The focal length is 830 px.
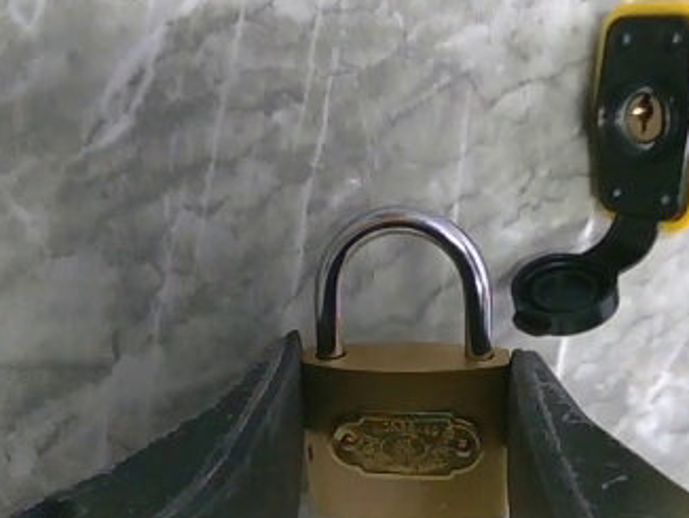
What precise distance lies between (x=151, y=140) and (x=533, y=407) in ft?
0.247

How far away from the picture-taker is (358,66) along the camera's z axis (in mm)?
157

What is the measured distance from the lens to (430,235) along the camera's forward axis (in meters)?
0.138

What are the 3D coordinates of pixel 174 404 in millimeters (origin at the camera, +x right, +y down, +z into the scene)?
(-29, 25, 146)

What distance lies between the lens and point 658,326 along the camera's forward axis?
210mm

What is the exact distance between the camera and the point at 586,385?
7.80 inches

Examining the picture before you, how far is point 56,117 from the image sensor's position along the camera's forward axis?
132 mm

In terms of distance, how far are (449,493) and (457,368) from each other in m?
0.023

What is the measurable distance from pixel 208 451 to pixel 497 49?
11.3 centimetres

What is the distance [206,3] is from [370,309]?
6.4 centimetres

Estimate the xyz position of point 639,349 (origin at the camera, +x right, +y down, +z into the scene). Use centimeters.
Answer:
(7.6, 2.4, 20.7)

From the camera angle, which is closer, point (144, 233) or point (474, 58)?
point (144, 233)

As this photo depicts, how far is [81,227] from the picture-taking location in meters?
0.136

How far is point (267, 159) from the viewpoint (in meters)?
0.150

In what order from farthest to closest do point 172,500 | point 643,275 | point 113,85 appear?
point 643,275
point 113,85
point 172,500

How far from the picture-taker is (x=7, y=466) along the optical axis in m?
0.134

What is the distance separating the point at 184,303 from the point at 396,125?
0.053 metres

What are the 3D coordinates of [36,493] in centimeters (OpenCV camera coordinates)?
(-4.8, 3.7, 13.6)

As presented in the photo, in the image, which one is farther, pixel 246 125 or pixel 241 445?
pixel 246 125

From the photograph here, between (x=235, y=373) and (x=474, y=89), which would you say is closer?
(x=235, y=373)

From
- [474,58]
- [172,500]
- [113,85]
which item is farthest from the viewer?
[474,58]

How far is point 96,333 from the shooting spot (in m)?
0.138

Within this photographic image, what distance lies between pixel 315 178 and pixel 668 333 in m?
0.114
